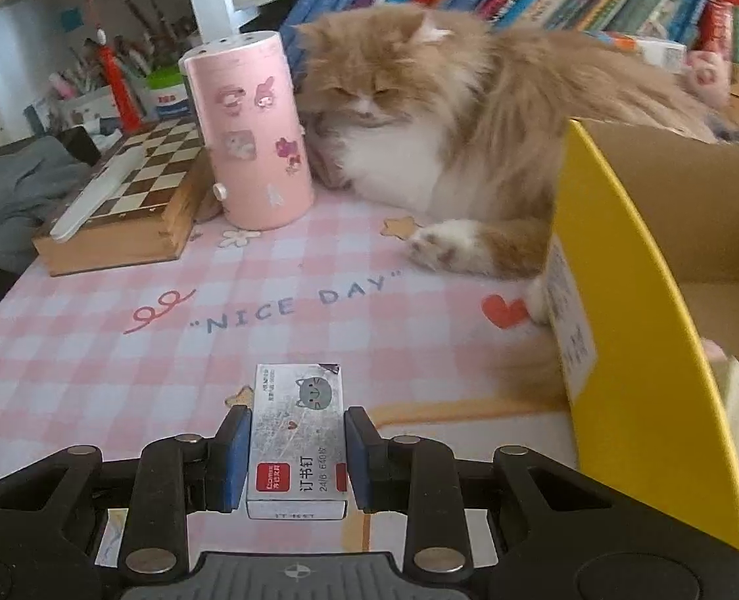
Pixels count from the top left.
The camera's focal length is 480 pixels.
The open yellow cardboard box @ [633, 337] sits 6.5 inches from the camera.
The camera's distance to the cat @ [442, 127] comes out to 15.1 inches.
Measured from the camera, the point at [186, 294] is 14.1 inches away.
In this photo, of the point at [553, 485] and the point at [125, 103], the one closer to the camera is the point at [553, 485].
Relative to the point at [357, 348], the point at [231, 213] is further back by 4.3 inches.
